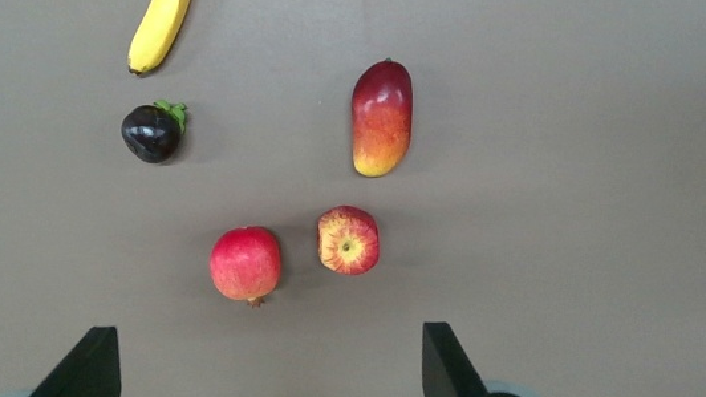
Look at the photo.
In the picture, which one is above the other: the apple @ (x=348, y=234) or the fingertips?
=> The apple @ (x=348, y=234)
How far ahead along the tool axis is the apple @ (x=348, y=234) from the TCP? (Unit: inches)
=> 13.9 in
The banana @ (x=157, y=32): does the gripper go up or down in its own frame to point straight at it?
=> Up
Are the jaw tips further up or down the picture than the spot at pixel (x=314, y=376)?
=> Up
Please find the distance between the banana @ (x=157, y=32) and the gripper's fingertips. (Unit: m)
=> 0.433 m
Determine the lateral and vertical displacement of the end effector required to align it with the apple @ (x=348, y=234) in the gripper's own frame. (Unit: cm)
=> Right 5.2 cm; down 6.3 cm
